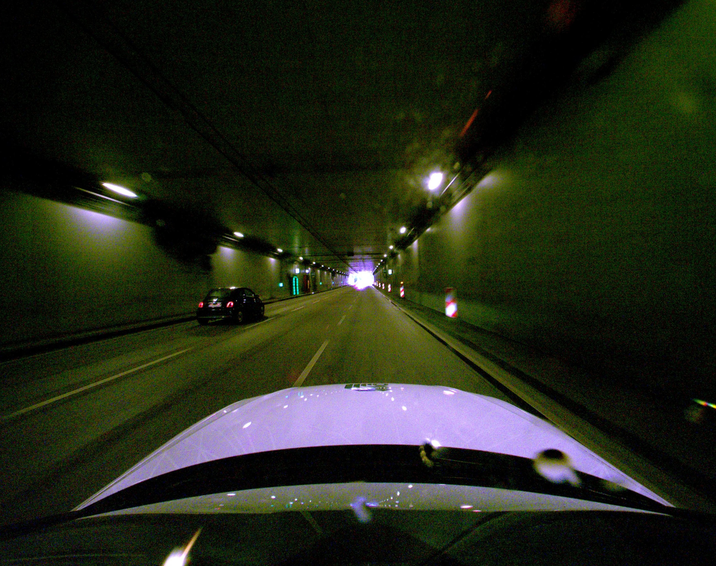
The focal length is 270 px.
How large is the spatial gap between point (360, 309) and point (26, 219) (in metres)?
12.7

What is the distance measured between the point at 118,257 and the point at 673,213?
14289mm

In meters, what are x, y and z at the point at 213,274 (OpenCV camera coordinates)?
(-8.96, -0.44, 16.07)

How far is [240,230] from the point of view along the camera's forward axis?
1732 centimetres

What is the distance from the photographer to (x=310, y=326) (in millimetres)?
9629

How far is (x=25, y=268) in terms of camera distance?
23.6ft

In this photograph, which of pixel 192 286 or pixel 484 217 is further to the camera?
pixel 192 286

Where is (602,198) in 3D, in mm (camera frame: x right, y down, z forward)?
(3337, -1147, 3729)

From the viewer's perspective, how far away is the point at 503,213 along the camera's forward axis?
636 cm

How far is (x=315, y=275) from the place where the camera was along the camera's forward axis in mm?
47257

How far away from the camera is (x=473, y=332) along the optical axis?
7.11 meters

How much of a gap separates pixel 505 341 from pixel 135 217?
13.7m

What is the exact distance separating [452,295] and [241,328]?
775cm

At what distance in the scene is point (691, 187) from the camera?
2720mm

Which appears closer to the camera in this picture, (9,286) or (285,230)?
(9,286)

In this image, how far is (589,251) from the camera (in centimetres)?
399

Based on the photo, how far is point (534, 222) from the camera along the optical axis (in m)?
5.23

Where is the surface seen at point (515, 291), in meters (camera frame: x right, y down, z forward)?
(3.43, 0.22, 6.05)

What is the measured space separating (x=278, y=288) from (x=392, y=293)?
12.3 meters

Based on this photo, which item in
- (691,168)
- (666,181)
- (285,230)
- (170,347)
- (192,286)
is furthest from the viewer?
(285,230)

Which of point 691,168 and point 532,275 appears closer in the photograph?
point 691,168

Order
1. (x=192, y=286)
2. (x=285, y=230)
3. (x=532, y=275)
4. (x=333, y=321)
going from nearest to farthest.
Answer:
(x=532, y=275) → (x=333, y=321) → (x=192, y=286) → (x=285, y=230)

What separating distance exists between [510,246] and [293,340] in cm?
589
